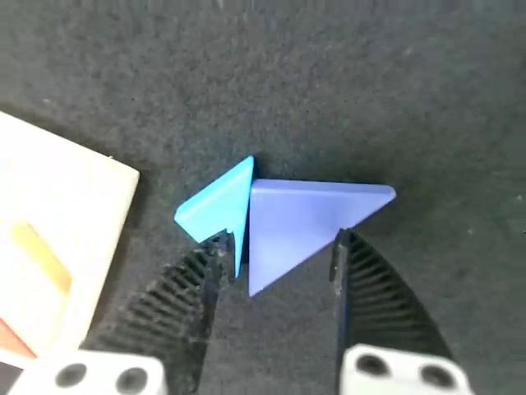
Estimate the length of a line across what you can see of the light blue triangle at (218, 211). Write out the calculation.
Real size ≈ 2.5 cm
Opposite edges: (179, 206), (246, 216)
Size in pixels = √((246 − 179)² + (216 − 206)²) = 68 px
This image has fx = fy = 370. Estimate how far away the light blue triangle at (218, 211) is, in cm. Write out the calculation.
Depth = focal length × real size ÷ size in pixels = 370 × 2.5 ÷ 68 = 13.6 cm
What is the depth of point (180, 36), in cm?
11.1
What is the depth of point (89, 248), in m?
0.144
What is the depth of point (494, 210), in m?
0.132
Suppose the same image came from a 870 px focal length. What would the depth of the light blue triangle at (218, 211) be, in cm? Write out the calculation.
Depth = focal length × real size ÷ size in pixels = 870 × 2.5 ÷ 68 = 32.0 cm
